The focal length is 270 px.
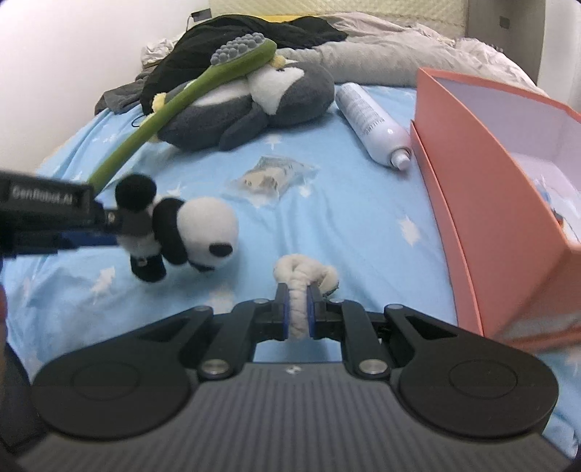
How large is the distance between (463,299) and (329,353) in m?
0.106

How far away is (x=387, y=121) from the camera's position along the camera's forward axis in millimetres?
312

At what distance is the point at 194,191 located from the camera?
324mm

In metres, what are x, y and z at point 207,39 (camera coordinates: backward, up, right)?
(-0.516, 0.449, -0.212)

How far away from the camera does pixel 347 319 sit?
83mm

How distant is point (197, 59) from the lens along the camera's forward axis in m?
0.526

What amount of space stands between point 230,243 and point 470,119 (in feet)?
0.687

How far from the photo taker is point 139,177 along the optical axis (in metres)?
0.164

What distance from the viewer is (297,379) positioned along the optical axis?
5.2 centimetres

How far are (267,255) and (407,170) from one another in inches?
8.23

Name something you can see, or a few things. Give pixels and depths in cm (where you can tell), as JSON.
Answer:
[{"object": "white spray bottle", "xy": [374, 123], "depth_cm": 31.8}, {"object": "clear plastic packet", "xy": [271, 178]}, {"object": "orange box", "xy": [483, 203], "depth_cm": 15.0}, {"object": "toothbrush", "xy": [189, 98], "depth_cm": 34.8}, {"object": "grey blanket", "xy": [381, 55], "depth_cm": 51.7}]

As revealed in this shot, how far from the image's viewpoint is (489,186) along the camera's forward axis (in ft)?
0.463

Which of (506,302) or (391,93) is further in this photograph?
(391,93)

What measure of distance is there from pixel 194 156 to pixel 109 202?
151mm

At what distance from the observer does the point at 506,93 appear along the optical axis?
0.279m

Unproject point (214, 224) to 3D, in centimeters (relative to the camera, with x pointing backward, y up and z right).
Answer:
(-19.1, 0.0, -5.9)

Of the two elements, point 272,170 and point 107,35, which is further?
point 107,35

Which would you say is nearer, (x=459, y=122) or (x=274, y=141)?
(x=459, y=122)
